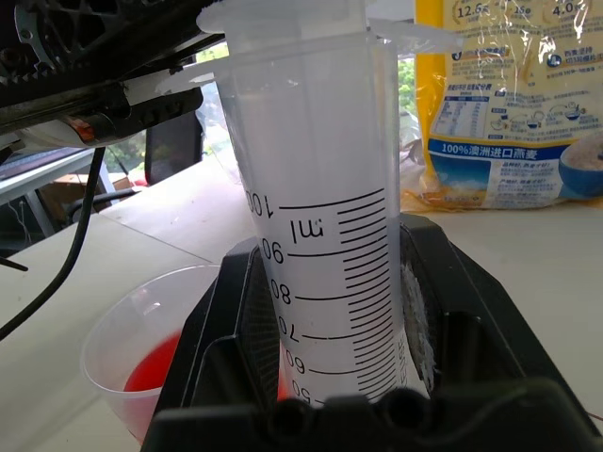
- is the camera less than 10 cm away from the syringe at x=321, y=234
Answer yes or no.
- yes
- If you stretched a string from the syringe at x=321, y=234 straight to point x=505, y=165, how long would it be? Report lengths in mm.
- 323 mm
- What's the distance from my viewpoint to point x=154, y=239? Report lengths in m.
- 0.460 m
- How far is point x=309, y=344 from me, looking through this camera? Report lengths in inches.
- 3.4 in
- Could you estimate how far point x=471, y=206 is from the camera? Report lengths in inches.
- 14.9 in
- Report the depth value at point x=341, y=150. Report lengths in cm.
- 6.9 cm
